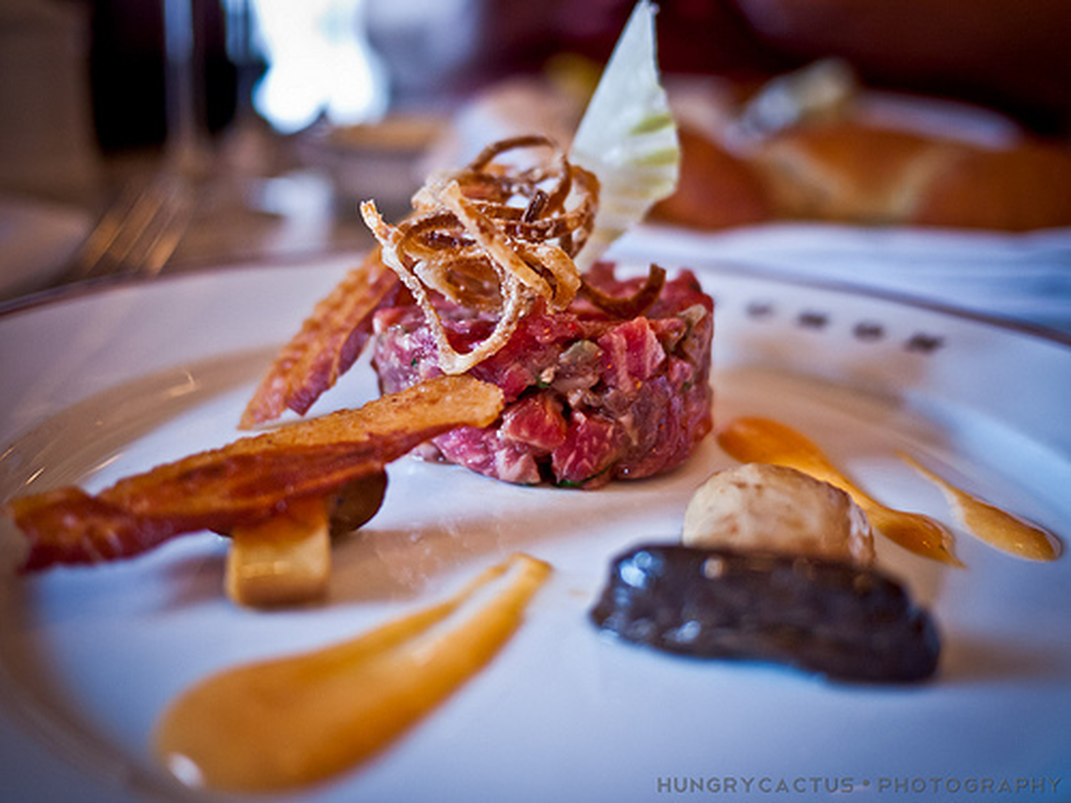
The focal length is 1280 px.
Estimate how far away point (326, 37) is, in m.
0.65
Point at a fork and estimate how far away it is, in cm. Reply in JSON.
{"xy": [138, 230], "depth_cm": 46.0}
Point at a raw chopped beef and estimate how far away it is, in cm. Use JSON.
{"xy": [575, 384], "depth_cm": 28.1}
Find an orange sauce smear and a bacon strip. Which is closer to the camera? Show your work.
Orange sauce smear: pixel (341, 692), depth: about 21.6 cm
Bacon strip: pixel (247, 476), depth: about 24.4 cm
Depths: 21.6 < 24.4
Closer: orange sauce smear
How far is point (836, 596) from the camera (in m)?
0.21
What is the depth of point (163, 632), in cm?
23.0
